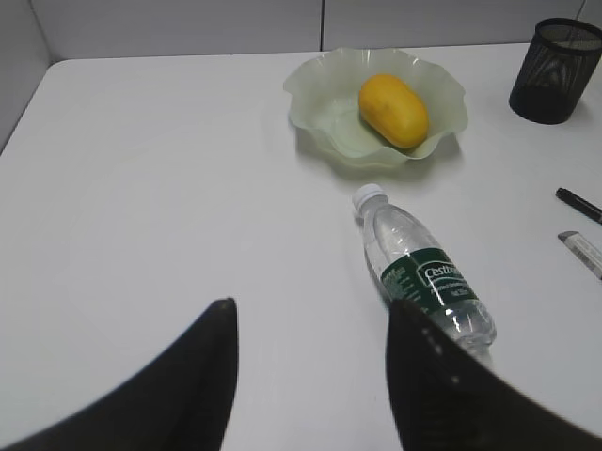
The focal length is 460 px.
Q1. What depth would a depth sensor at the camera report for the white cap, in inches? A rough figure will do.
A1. Depth: 18 inches.

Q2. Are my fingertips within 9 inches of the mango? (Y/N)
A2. N

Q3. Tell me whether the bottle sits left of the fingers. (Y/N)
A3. N

